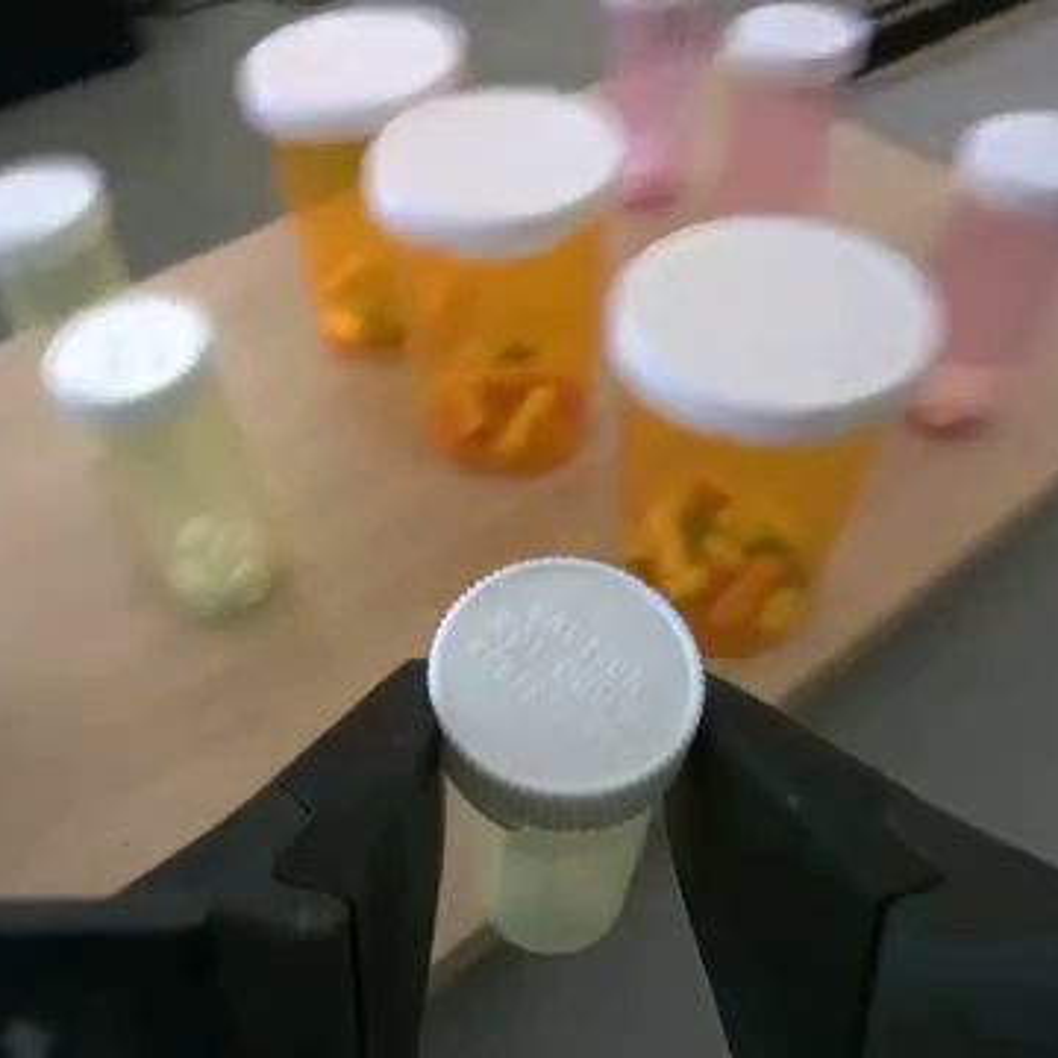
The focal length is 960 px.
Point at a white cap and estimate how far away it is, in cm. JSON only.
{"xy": [565, 677], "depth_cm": 9.7}
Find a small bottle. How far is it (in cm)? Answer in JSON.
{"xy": [1050, 163], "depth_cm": 17.5}
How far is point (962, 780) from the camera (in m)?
0.219
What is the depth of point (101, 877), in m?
0.169
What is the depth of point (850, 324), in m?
0.142
